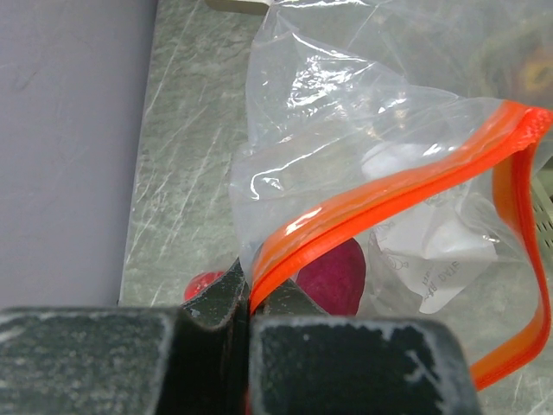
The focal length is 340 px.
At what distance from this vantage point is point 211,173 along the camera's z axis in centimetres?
43.6

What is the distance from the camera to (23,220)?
37.7cm

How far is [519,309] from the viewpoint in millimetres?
300

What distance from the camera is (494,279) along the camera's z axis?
309 mm

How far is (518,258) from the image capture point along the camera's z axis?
302mm

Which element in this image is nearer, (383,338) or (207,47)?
(383,338)

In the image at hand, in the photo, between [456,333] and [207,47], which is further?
[207,47]

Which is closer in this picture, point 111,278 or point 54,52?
point 54,52

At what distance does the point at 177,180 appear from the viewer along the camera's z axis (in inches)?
17.90

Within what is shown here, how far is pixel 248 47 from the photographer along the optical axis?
0.436 m

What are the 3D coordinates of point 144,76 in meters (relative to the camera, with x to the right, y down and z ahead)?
(-0.205, -0.209, 0.527)

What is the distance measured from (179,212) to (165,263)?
7.0 centimetres

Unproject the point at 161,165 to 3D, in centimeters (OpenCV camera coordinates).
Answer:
(-15.9, -6.1, 46.8)

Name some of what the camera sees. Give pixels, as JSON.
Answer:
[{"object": "magenta fruit", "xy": [333, 277]}, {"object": "zip-top bag", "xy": [346, 112]}]

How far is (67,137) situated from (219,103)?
19.4 centimetres

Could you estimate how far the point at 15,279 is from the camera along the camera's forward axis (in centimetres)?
37.3

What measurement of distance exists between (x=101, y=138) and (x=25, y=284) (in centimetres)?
20.5

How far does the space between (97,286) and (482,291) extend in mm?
472
